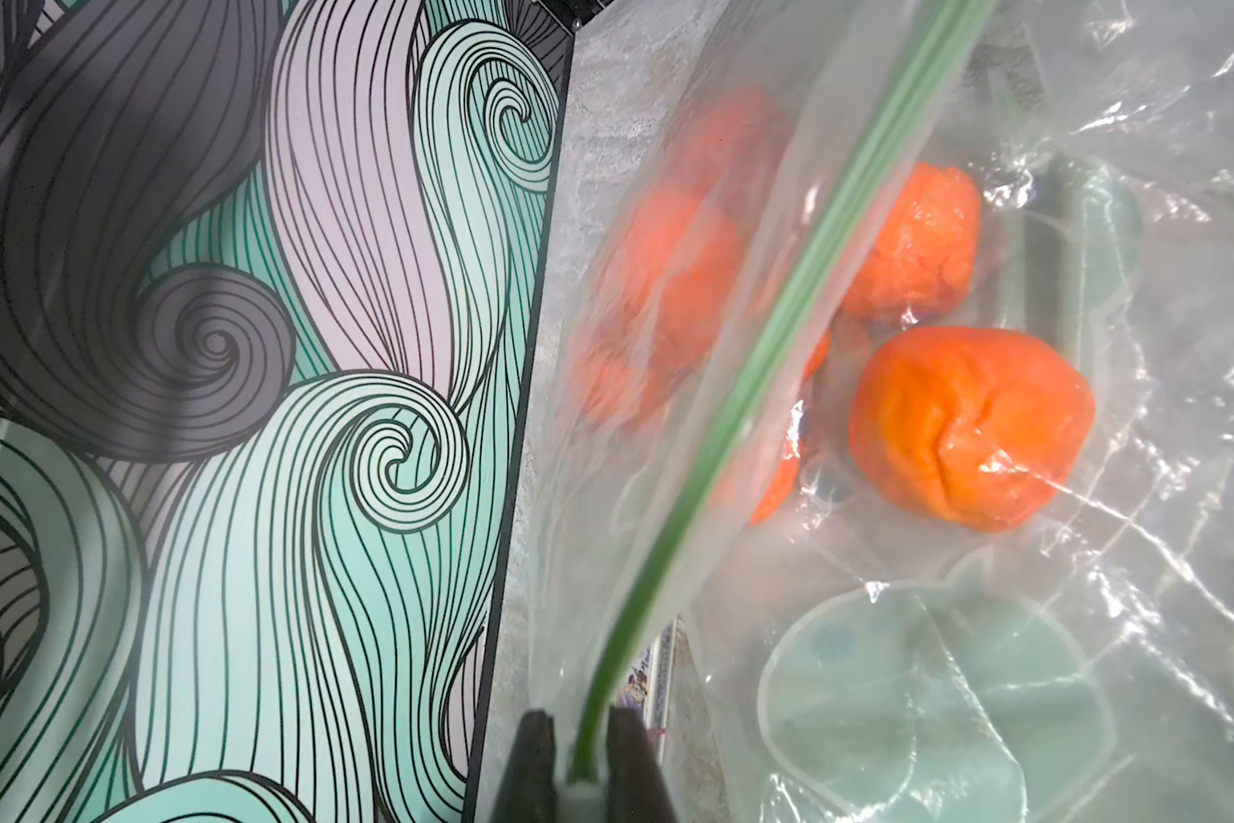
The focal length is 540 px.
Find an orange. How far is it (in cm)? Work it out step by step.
Pixel: (970, 413)
Edge pixels: (944, 518), (995, 329)
Size in the image = √((995 - 944)² + (518 - 329)²) = 196 px
Physical size ≈ 7.0 cm
Distance from the camera = focal length × physical size / size in the image = 540 × 7.0 / 196 = 19.3 cm
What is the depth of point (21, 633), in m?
0.274
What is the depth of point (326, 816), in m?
0.358
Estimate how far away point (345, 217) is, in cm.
40.8
